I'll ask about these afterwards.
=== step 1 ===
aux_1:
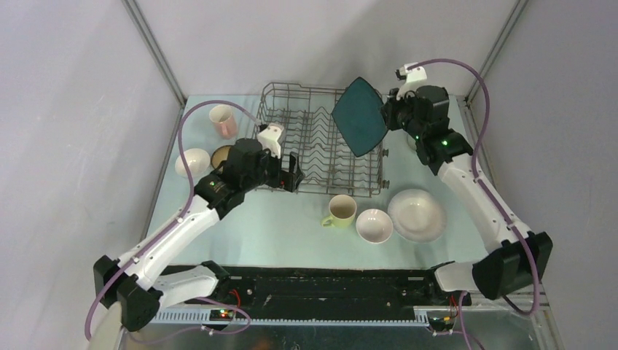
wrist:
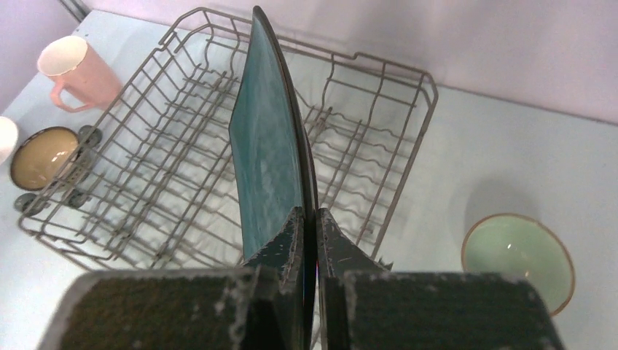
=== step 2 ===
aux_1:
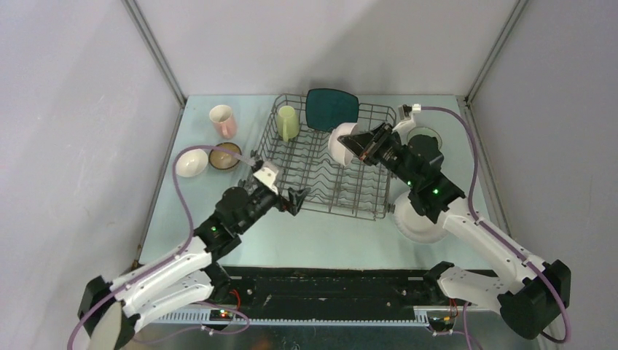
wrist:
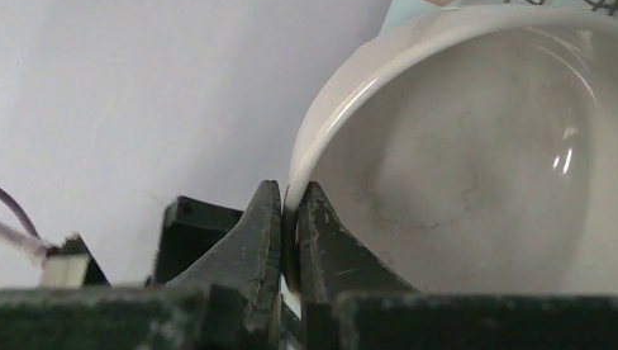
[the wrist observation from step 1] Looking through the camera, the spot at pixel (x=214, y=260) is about 45.5 centimetres away.
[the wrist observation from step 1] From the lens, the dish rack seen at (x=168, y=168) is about 52.4 centimetres away.
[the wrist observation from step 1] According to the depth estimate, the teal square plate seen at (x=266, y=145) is 18.0 centimetres from the camera.
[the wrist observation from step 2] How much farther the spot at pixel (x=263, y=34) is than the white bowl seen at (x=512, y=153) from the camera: 62.0 centimetres.
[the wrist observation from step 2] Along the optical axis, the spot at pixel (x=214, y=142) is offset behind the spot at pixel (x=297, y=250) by 70.7 centimetres.
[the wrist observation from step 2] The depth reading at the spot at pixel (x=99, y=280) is 30.0 centimetres.
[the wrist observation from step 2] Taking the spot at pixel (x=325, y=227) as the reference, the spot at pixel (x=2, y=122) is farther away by 57.2 centimetres.
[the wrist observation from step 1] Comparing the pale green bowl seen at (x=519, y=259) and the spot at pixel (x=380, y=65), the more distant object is the spot at pixel (x=380, y=65).
